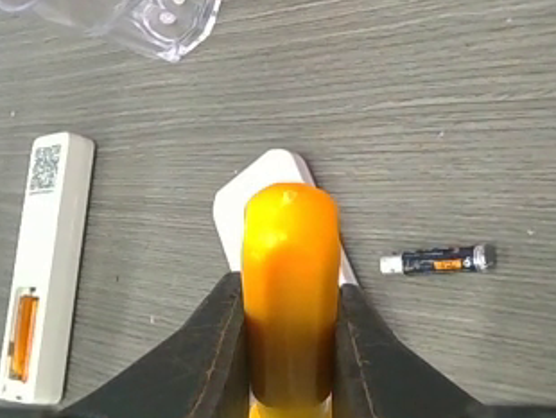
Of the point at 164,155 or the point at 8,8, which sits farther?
the point at 164,155

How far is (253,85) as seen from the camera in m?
0.338

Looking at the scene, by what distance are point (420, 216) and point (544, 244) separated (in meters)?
0.049

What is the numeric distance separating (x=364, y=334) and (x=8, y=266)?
0.380 m

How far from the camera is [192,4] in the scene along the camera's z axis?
13.96 inches

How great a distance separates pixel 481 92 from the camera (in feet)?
0.858

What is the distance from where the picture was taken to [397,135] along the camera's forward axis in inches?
11.09

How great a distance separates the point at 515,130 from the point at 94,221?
0.240 meters

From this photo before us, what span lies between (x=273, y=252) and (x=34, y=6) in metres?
0.247

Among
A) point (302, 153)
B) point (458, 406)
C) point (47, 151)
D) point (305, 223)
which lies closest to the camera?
point (458, 406)

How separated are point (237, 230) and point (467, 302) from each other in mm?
106

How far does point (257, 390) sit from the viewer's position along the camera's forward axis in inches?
5.05

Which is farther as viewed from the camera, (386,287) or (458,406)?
(386,287)

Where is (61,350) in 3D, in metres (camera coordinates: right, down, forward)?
(-0.116, 0.076, 0.381)

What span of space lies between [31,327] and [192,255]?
0.106 metres

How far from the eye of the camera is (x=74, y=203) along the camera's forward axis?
0.392 m

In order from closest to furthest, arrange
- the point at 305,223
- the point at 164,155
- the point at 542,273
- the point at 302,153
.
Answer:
the point at 305,223, the point at 542,273, the point at 302,153, the point at 164,155

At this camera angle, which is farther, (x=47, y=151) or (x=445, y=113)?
(x=47, y=151)

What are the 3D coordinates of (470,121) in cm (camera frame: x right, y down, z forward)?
(7.3, -3.3, 26.2)

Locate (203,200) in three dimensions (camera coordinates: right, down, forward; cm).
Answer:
(-3.6, -0.4, 34.4)

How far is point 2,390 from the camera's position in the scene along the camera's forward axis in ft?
1.264

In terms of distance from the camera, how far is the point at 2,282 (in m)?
0.442

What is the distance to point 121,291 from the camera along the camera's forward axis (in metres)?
0.369
